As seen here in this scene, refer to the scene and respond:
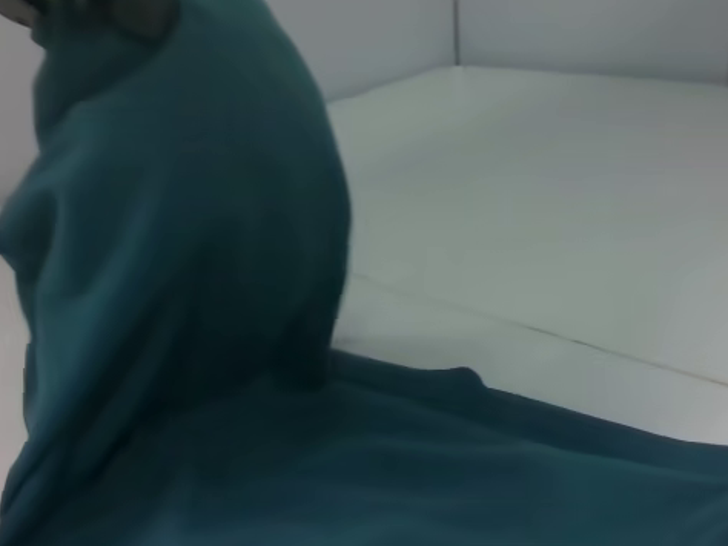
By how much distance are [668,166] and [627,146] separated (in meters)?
0.071

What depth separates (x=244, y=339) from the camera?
46.8cm

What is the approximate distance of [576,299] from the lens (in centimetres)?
58.1

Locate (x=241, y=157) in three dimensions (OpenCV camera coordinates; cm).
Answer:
(-5.7, -5.4, 43.3)

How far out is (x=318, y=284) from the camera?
479 millimetres

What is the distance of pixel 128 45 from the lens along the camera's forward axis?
0.414 meters

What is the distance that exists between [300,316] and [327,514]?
117mm

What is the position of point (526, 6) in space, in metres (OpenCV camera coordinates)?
(0.203, -0.334, 1.168)

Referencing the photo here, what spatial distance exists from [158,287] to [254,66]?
0.364 ft

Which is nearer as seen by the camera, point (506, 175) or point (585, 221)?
point (585, 221)

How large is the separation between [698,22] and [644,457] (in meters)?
0.738

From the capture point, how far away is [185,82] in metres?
0.419

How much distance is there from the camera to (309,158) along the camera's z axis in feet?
1.488

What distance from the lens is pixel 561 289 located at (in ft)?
1.960

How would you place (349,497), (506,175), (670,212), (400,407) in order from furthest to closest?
(506,175)
(670,212)
(400,407)
(349,497)

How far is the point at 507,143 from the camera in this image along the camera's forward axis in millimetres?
916

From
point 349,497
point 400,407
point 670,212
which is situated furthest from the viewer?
point 670,212

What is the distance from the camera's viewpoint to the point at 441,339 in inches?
21.61

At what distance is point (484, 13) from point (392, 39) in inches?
5.04

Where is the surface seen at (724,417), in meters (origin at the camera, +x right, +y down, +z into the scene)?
(0.173, 0.070, 0.447)

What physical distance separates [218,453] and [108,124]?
160mm

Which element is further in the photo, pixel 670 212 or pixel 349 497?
pixel 670 212

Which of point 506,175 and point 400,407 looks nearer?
point 400,407
